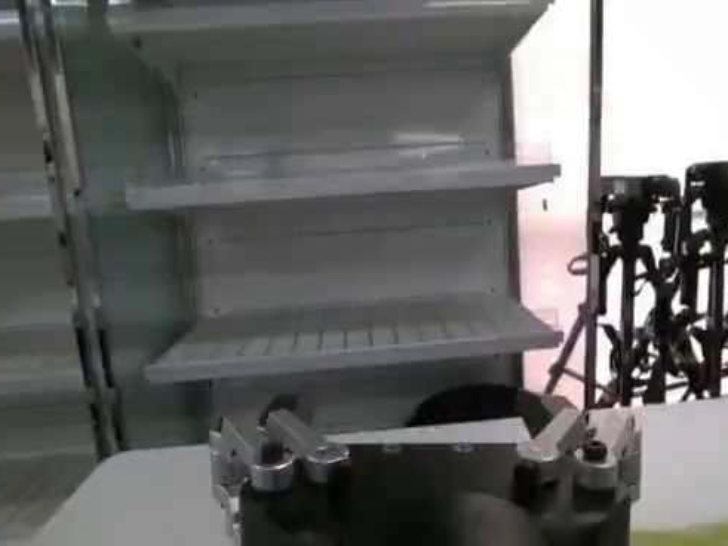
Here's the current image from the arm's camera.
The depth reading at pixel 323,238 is 136.8 centimeters.
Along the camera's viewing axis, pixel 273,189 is 98.5 centimeters out.
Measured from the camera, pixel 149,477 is 53.1 centimeters away.
